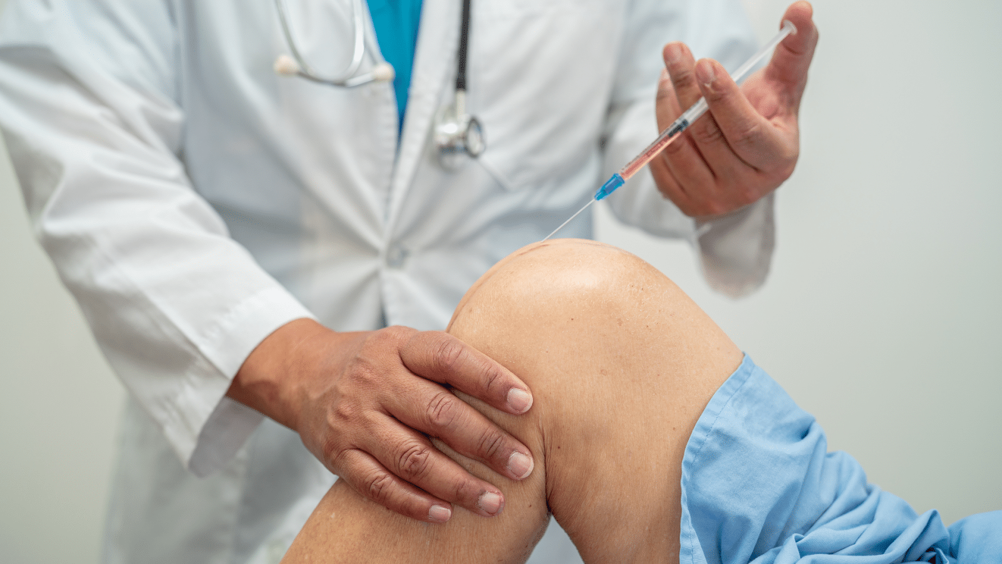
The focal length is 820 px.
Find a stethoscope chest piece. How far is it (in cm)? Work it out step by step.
Location: (457, 133)
Opposite edges: (456, 90), (458, 168)
Size in the image = sqrt((458 - 456)^2 + (168 - 90)^2) = 78 px
Real size ≈ 4.7 cm
Depth = focal length * real size / size in the image = 820 * 4.7 / 78 = 49.4 cm
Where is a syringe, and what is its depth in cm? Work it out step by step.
Location: (677, 126)
Opposite edges: (543, 239), (794, 26)
Size in the image = sqrt((794 - 543)^2 + (239 - 26)^2) = 329 px
Real size ≈ 16.5 cm
Depth = focal length * real size / size in the image = 820 * 16.5 / 329 = 41.1 cm
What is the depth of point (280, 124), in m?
0.485
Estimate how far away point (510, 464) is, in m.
0.317
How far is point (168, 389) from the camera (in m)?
0.430
